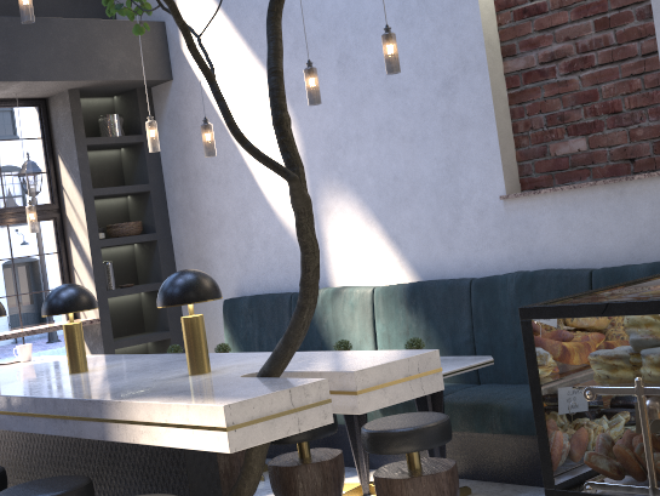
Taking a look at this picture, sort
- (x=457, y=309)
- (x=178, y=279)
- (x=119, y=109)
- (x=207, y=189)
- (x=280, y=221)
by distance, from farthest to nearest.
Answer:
(x=119, y=109) > (x=207, y=189) > (x=280, y=221) > (x=457, y=309) > (x=178, y=279)

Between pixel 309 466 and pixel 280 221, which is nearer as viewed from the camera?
pixel 309 466

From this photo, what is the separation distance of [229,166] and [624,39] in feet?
11.9

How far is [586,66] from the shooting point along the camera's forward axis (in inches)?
243

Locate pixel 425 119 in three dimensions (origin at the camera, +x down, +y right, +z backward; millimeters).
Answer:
(-834, 621, -6954)

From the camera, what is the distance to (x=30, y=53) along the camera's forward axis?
8.20m

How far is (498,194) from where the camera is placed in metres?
6.58

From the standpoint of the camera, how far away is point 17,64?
320 inches

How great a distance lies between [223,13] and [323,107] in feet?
4.52

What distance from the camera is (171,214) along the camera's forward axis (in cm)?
929

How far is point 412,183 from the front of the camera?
7.11 m

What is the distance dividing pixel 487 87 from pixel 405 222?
44.7 inches

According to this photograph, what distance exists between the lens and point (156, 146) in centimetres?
762

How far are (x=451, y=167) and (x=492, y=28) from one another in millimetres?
907

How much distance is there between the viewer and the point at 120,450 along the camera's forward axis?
468 cm

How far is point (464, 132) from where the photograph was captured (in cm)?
672

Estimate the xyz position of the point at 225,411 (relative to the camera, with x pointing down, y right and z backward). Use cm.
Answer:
(51, -32, -334)

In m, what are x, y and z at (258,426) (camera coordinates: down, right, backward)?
(0.56, -0.23, -3.41)

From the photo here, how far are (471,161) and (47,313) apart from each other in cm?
293

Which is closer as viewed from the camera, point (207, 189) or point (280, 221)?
point (280, 221)

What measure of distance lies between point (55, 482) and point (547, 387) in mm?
2358

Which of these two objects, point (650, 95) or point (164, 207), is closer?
point (650, 95)

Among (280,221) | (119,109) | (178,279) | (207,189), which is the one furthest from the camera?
(119,109)
